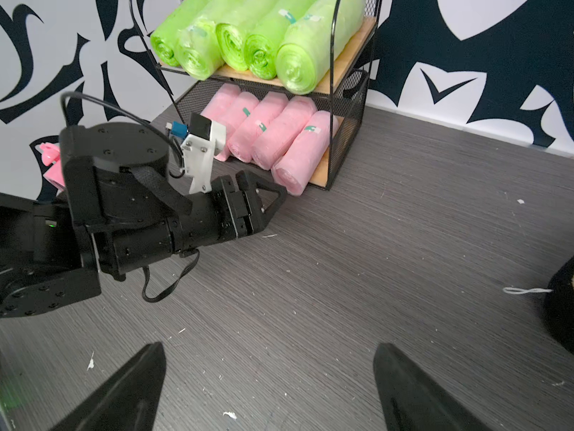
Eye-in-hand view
1. depth of the surface at (1, 288)
In cm, please. No need to be exact. Write numbers in words.
Fifteen centimetres
2. The surface at (454, 336) nearer to the lens than the surface at (101, 85)?
Yes
3. How far off is the surface at (101, 85) from the surface at (454, 336) (cm)? No need to be exact. Write numbers in words.
Seventy-six centimetres
